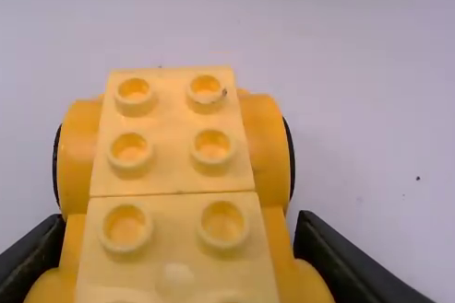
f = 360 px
The yellow car located at 174,175 lies roughly 33 mm from the fingertips.
